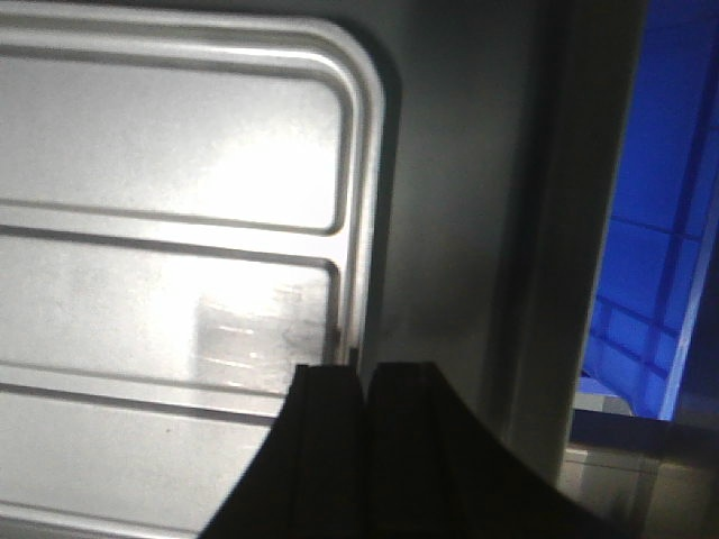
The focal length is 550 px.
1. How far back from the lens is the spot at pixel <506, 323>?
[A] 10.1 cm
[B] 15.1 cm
[B]
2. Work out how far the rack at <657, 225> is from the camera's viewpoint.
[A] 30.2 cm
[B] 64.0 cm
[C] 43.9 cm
[C]
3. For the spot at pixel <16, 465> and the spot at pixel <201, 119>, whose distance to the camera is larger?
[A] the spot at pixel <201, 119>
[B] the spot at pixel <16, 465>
[B]
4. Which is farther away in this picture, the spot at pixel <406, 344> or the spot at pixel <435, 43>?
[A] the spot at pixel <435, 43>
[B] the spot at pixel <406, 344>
[B]
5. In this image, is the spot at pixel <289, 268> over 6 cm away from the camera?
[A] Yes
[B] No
[A]
